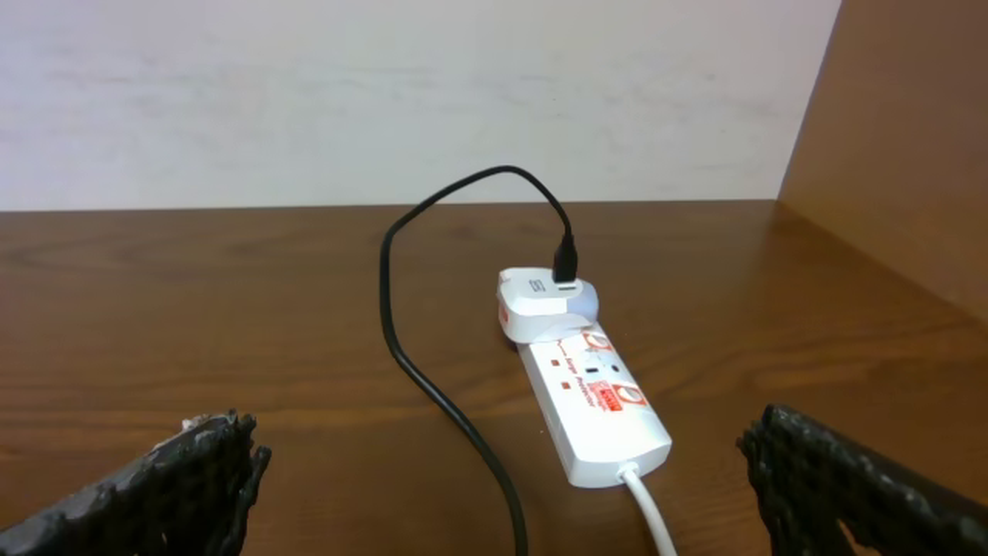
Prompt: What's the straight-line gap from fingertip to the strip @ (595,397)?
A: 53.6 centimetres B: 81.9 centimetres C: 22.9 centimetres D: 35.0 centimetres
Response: C: 22.9 centimetres

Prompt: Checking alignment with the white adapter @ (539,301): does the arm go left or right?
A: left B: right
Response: B: right

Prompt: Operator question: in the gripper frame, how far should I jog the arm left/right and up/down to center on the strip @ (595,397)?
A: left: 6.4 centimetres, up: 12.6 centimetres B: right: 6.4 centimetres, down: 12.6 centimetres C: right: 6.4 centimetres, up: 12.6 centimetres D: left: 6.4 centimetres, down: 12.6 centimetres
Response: B: right: 6.4 centimetres, down: 12.6 centimetres

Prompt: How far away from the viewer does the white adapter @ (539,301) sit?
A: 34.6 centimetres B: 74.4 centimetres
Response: A: 34.6 centimetres

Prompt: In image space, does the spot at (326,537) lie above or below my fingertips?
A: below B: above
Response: A: below

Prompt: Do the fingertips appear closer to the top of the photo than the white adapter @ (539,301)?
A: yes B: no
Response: B: no

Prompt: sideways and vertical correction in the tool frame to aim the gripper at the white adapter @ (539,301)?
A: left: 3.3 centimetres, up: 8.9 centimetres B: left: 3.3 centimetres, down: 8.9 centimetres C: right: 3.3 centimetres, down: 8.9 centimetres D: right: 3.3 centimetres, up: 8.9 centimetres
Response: C: right: 3.3 centimetres, down: 8.9 centimetres

